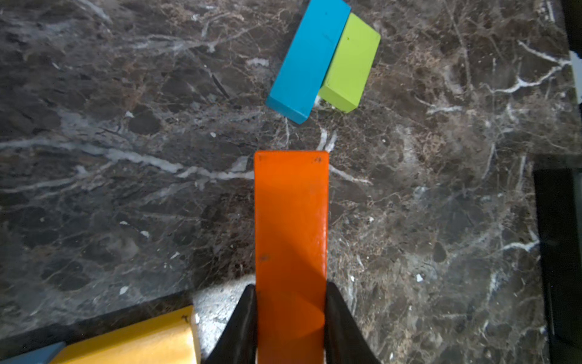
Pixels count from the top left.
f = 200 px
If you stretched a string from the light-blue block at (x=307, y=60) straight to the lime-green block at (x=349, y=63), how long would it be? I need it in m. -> 0.034
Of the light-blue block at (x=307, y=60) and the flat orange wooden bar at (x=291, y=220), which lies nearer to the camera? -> flat orange wooden bar
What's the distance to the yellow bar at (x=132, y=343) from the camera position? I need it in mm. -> 99
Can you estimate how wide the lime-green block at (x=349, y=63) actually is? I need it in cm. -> 3.1
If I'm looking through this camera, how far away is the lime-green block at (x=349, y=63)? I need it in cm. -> 14.9
